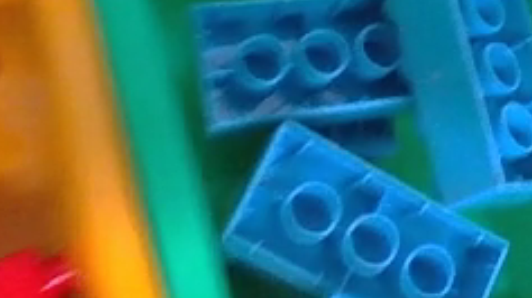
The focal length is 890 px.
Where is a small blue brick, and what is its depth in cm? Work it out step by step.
Location: (313, 57)
Endpoints: (200, 68), (397, 50)
Size in pixels = √((397 − 200)² + (68 − 50)²) = 198 px
Physical size ≈ 5.2 cm
Depth = focal length × physical size / size in pixels = 890 × 5.2 / 198 = 23.4 cm
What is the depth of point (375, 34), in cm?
23.3
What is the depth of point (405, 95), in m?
0.23
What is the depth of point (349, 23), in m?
0.23
